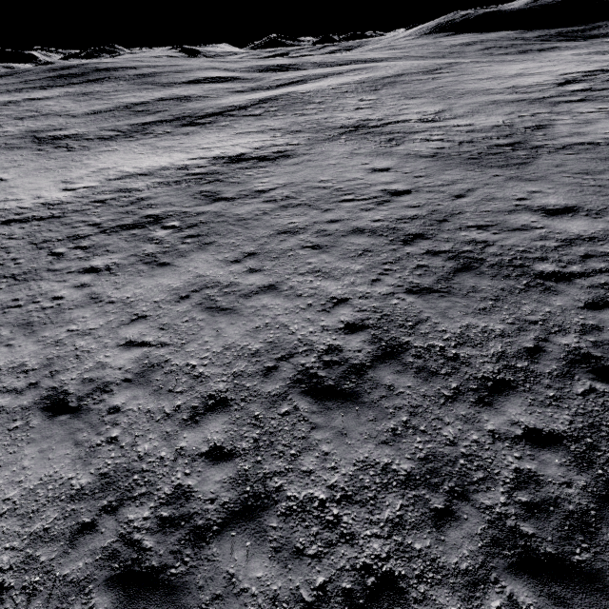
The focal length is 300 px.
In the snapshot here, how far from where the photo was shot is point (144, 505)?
5.21m

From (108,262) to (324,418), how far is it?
404 inches

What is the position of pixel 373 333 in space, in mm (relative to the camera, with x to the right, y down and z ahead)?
(1699, 715, 7500)

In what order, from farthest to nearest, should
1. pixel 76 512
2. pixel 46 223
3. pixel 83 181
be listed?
pixel 83 181, pixel 46 223, pixel 76 512

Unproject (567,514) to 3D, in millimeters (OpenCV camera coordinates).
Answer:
(4003, 3192, 4633)

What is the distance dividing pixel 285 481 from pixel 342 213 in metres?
10.0

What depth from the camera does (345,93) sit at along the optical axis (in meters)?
32.1

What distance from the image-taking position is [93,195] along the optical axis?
17.7 m

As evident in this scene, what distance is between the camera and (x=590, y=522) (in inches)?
178

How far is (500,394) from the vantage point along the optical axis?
605 centimetres

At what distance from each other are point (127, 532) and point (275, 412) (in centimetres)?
303

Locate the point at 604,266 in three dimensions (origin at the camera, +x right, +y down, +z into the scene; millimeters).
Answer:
(8080, -1012, 8195)

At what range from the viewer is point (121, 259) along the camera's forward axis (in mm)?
11578

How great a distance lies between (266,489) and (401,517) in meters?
2.23

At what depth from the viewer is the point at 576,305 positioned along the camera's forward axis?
293 inches

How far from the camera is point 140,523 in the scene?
5.03 meters

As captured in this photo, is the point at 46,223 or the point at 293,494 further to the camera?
the point at 46,223

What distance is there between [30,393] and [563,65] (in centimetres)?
4911

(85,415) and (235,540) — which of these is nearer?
(235,540)

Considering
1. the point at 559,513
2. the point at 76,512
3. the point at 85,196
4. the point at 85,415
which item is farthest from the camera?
the point at 85,196

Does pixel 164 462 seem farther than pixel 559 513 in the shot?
Yes

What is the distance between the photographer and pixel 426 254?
380 inches

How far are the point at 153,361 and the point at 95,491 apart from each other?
113 inches
